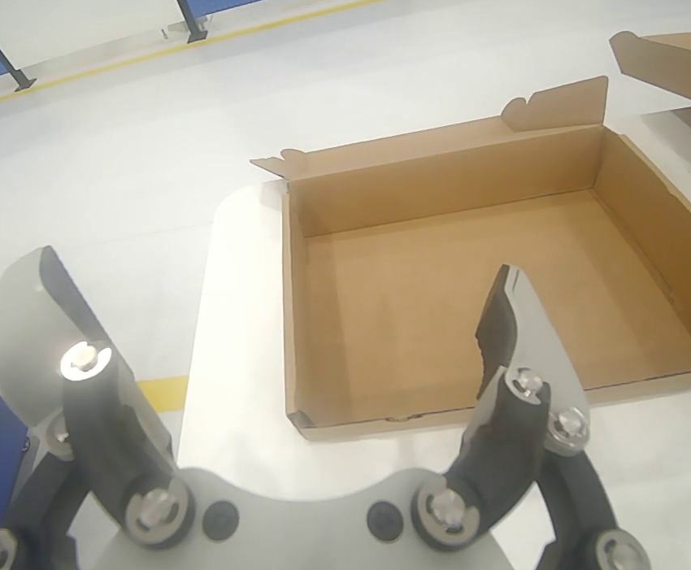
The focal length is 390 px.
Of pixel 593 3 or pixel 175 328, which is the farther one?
pixel 593 3

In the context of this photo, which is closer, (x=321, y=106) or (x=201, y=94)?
(x=321, y=106)

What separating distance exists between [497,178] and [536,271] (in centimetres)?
9.9

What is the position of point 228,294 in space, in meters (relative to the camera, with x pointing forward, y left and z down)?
(0.391, 0.119, 0.010)

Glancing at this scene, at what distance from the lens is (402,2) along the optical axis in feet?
7.768

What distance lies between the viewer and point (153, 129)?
1931 millimetres

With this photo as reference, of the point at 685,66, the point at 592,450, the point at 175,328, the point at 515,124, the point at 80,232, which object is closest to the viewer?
the point at 592,450

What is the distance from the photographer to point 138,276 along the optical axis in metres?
1.358

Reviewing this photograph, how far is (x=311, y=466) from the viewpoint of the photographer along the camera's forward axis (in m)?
0.295

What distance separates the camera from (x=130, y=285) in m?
1.336

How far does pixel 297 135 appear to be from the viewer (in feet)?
5.545

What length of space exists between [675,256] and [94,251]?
171.2 centimetres

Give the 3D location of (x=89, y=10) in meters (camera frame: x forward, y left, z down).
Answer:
(2.296, 1.750, -1.883)

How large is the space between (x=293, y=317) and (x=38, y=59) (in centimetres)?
358.3

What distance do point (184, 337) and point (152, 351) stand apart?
4.20 inches

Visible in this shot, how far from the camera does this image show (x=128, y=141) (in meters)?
1.900

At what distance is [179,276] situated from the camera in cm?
133.0

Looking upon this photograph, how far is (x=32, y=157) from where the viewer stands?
1.961 m

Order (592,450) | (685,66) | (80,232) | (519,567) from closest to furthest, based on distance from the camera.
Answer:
(519,567) → (592,450) → (685,66) → (80,232)

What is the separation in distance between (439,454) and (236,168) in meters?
1.574

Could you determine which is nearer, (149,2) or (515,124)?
(515,124)

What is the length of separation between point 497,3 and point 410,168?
8.142 feet

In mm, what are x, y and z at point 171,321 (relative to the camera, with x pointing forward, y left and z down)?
(1228, 566, 121)
